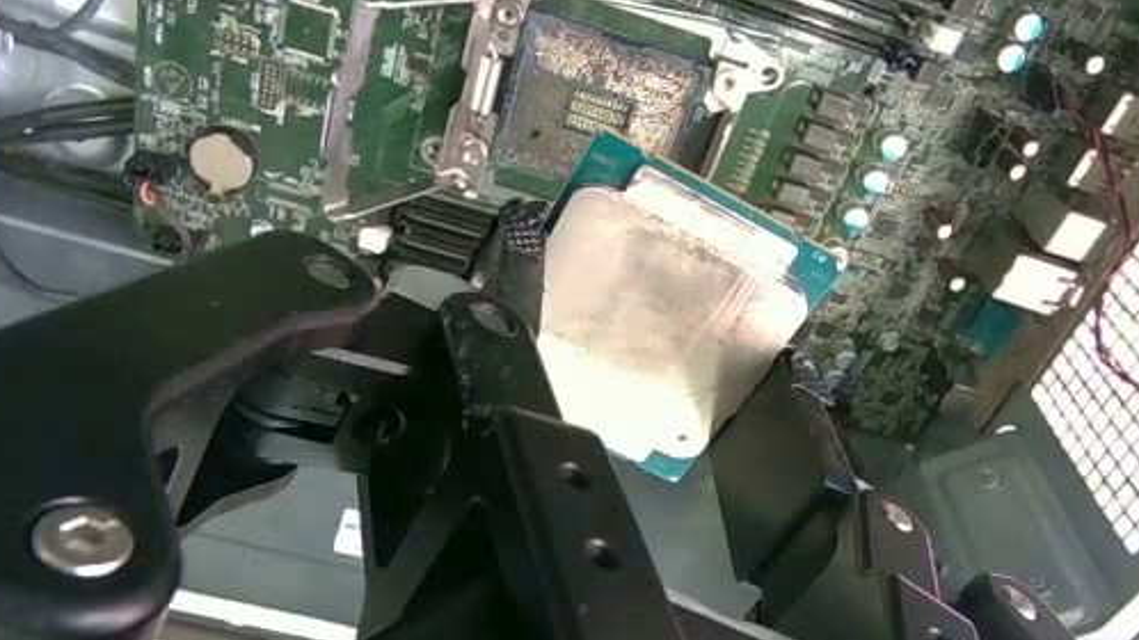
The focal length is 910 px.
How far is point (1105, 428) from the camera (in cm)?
26.6
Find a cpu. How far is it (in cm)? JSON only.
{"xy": [662, 325], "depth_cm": 14.4}
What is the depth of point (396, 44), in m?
0.28
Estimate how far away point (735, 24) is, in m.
0.27
